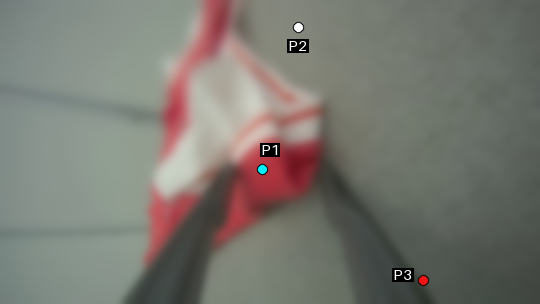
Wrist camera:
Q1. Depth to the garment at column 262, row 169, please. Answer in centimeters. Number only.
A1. 9.8

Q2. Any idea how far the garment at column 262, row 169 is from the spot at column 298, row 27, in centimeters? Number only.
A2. 7.5

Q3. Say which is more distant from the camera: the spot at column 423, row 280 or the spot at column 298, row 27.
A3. spot at column 298, row 27

